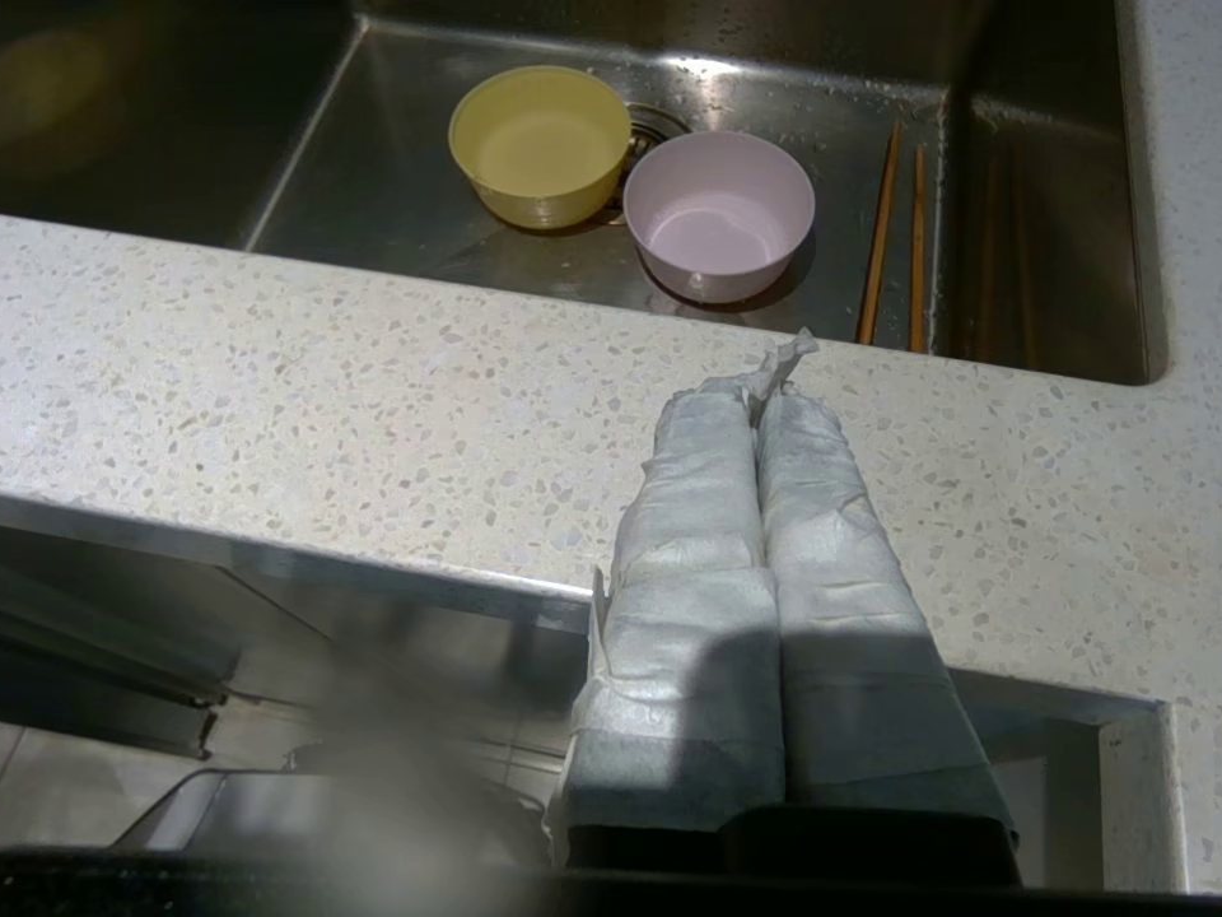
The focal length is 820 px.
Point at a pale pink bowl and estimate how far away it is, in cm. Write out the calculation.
Pixel: (717, 212)
Opposite edges: (626, 217), (814, 217)
Size in pixels = 814 - 626 = 188 px
Physical size ≈ 12.1 cm
Distance = focal length × physical size / size in pixels = 820 × 12.1 / 188 = 52.8 cm
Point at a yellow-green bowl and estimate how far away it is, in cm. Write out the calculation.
Pixel: (540, 139)
Opposite edges: (499, 72), (595, 215)
Size in pixels = √((595 - 499)² + (215 - 72)²) = 172 px
Physical size ≈ 12.2 cm
Distance = focal length × physical size / size in pixels = 820 × 12.2 / 172 = 58.2 cm
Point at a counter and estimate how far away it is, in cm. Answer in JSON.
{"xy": [359, 395], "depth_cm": 26.2}
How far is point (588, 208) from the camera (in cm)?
55.4
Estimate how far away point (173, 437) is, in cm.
25.5
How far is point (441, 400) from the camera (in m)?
0.26
